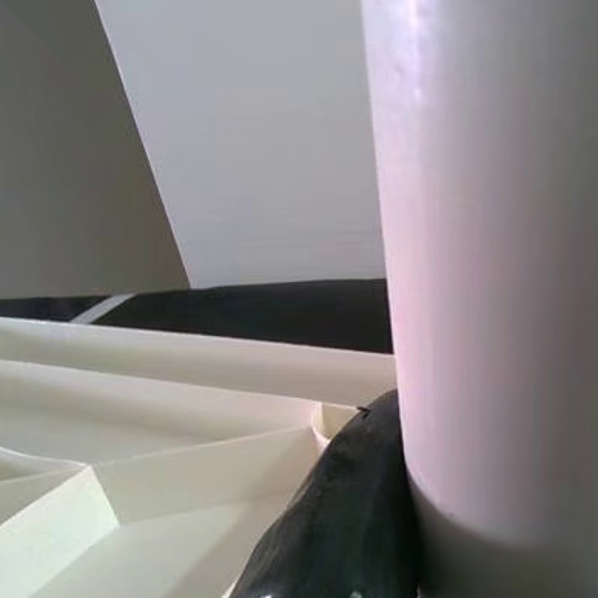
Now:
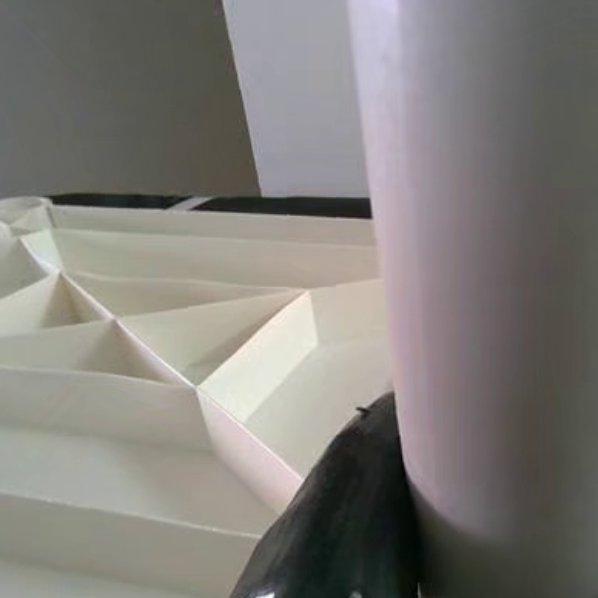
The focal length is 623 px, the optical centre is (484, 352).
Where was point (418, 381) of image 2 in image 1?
moved
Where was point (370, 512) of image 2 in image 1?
on the gripper
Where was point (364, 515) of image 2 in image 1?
on the gripper
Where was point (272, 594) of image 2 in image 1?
on the gripper
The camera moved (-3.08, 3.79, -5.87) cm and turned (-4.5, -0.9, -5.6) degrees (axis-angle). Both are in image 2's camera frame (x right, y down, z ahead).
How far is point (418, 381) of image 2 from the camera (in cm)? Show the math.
Match in image 1: it moved, so can't triangulate
Estimated depth ≈ 6.1 cm
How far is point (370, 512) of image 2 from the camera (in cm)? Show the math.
Match in image 1: it moves with the camera, so can't triangulate
Estimated depth ≈ 6.2 cm
